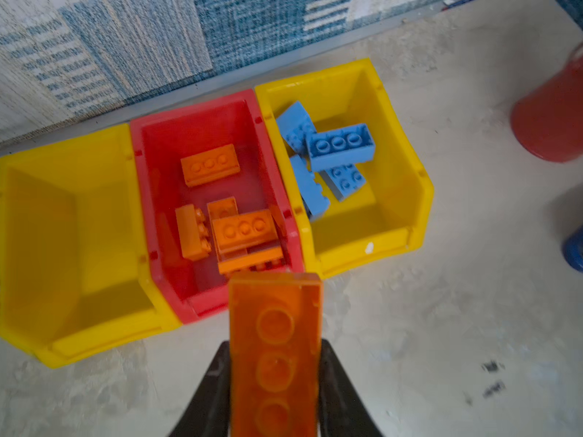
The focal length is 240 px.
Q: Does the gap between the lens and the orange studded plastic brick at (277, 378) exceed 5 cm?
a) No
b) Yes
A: b) Yes
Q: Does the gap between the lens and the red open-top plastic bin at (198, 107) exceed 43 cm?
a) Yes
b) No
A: b) No
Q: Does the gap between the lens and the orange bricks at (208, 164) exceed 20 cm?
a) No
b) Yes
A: b) Yes
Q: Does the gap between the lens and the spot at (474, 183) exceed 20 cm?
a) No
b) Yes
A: b) Yes
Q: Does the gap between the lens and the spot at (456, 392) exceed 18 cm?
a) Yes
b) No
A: a) Yes
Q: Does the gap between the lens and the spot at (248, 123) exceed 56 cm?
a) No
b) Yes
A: a) No
